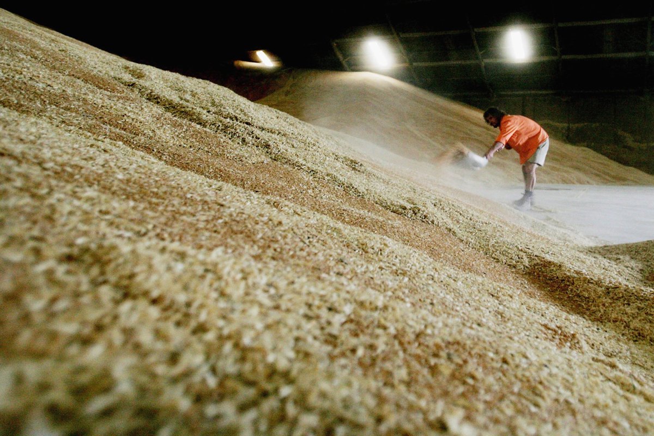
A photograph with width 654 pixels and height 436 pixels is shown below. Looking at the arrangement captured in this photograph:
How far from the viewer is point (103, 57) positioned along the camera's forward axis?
3.21m

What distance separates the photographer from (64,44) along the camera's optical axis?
317 cm

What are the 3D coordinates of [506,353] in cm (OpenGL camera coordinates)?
(50, -38, -95)

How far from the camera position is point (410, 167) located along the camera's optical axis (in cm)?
543

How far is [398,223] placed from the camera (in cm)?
204

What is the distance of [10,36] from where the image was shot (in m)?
2.70

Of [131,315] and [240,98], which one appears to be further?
[240,98]

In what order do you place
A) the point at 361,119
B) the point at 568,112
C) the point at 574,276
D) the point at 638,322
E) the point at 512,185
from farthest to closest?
the point at 568,112 → the point at 361,119 → the point at 512,185 → the point at 574,276 → the point at 638,322

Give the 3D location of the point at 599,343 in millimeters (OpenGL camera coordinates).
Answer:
(1058, -486, -1326)

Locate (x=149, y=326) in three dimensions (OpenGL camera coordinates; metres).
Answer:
(-0.33, -0.20, -0.64)

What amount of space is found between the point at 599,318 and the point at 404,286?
42.3 inches

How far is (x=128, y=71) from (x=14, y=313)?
3.07 meters

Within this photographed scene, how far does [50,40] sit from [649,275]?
16.8 ft

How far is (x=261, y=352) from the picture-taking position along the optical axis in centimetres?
67

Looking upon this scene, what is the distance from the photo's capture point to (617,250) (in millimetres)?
2727

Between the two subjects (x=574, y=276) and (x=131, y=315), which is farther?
(x=574, y=276)

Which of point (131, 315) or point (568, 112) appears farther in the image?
point (568, 112)

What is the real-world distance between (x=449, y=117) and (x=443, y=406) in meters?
9.62

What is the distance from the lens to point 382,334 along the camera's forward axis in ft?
2.81

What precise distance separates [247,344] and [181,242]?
1.27ft

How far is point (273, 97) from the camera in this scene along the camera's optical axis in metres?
10.3

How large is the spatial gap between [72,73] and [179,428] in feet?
9.17

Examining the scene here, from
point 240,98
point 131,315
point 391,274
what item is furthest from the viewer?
point 240,98
